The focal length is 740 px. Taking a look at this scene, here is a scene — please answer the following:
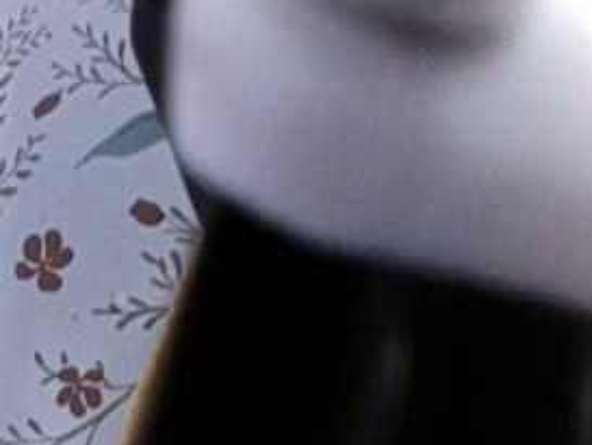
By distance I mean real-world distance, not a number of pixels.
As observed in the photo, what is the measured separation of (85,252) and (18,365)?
33 millimetres

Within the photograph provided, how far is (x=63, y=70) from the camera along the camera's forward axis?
0.671 ft

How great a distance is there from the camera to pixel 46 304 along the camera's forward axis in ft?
0.575

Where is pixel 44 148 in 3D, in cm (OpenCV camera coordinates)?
(-6.8, -2.1, 19.4)

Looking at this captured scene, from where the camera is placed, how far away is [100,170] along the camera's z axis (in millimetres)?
189

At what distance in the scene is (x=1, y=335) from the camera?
0.174 m

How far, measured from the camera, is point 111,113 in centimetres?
19.5

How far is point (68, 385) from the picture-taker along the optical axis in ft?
0.545

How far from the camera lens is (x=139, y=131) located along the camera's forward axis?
19.2cm

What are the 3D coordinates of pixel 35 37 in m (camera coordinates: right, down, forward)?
(-0.077, -0.058, 0.212)

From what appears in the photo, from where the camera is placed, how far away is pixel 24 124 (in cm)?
19.9

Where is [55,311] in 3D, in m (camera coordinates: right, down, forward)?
(-0.059, 0.021, 0.174)

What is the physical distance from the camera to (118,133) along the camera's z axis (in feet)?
0.633
